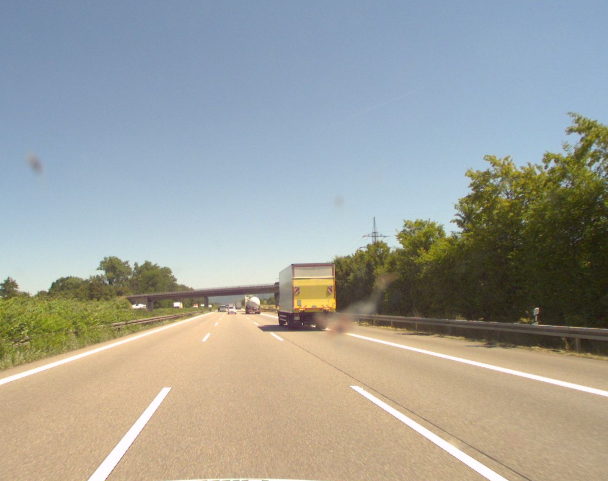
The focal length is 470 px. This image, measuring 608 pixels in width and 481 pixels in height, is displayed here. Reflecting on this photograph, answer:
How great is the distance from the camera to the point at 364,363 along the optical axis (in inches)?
480

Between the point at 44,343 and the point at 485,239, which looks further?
the point at 485,239

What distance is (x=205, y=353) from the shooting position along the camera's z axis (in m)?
14.6

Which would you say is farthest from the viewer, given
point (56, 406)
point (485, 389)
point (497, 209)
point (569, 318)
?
point (497, 209)

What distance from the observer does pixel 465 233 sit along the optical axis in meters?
26.8

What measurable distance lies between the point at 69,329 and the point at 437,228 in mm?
25781

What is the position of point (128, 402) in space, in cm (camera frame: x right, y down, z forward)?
(-283, 254, 690)

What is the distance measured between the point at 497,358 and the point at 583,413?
6592 mm

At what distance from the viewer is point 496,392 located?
8.21 m

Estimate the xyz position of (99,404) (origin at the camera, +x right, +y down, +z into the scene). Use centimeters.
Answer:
(-318, 249, 662)

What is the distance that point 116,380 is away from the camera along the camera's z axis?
8.91 m

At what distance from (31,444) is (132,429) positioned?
3.86 feet

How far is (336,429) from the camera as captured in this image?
18.2ft

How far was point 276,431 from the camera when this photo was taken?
543cm

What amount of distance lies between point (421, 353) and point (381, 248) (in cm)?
2992

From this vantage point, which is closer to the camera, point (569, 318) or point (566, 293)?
point (569, 318)

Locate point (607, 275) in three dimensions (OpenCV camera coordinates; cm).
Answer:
(1019, 135, 1819)

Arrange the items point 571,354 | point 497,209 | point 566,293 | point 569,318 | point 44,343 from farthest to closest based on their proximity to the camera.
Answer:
1. point 497,209
2. point 566,293
3. point 569,318
4. point 571,354
5. point 44,343

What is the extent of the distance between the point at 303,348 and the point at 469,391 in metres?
8.46

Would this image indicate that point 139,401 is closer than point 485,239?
Yes

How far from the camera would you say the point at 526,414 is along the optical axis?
658cm

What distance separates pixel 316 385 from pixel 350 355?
17.6ft

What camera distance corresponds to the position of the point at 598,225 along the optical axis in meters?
18.0
